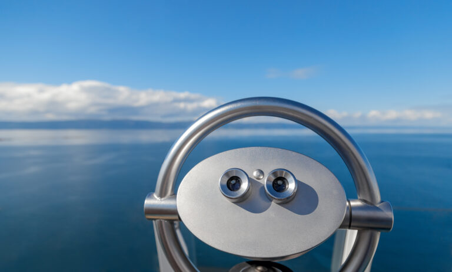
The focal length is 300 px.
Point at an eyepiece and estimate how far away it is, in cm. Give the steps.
Location: (281, 186)
Opposite edges: (278, 169), (283, 203)
Size in pixels = sqrt((283 - 278)**2 + (203 - 169)**2) = 34 px
True size ~ 4.9 cm
Depth = focal length * true size / size in pixels = 300 * 4.9 / 34 = 43.2 cm
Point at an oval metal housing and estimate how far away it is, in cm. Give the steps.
Location: (258, 210)
Opposite edges: (176, 202), (345, 208)
Size in pixels = sqrt((345 - 176)**2 + (208 - 202)**2) = 169 px
True size ~ 23.6 cm
Depth = focal length * true size / size in pixels = 300 * 23.6 / 169 = 41.9 cm
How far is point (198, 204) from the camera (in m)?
0.445
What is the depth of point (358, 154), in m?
0.444
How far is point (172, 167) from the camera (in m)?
0.498
